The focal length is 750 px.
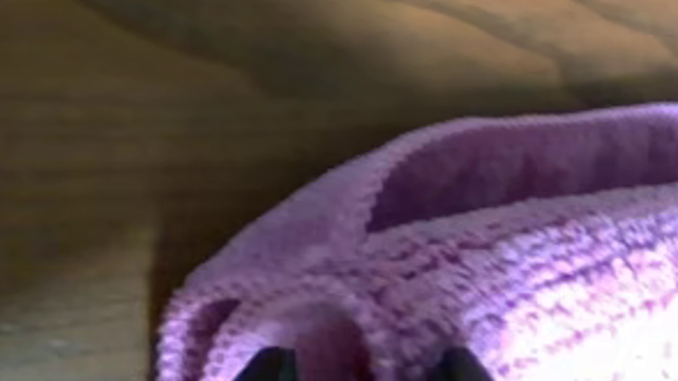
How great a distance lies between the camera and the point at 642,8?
7.31 inches

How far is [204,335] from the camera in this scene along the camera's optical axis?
0.119 meters

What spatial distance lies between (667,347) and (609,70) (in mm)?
73

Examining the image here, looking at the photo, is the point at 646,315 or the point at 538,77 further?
the point at 538,77

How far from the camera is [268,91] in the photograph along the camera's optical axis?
5.01 inches

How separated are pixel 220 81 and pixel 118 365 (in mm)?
47

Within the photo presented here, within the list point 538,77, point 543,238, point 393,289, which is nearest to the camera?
point 393,289

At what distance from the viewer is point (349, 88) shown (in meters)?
0.137

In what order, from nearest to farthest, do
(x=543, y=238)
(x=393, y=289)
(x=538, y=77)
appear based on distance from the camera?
1. (x=393, y=289)
2. (x=543, y=238)
3. (x=538, y=77)

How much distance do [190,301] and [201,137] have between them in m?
0.026

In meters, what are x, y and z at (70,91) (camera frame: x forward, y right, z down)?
(0.108, -0.039, -0.014)

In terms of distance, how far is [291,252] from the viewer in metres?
0.112

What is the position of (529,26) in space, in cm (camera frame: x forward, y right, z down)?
(16.2, 4.2, -3.6)

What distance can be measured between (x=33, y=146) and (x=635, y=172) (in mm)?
135

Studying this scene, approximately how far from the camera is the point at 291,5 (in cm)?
12.7

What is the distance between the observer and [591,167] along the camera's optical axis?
0.558 feet

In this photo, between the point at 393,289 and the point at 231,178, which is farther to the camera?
the point at 231,178

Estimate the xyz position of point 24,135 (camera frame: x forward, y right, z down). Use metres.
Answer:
(0.106, -0.044, -0.008)

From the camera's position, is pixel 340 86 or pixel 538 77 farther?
pixel 538 77

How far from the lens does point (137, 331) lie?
0.121 meters

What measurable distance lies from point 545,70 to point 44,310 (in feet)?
0.375

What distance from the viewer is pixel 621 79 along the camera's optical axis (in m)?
0.185
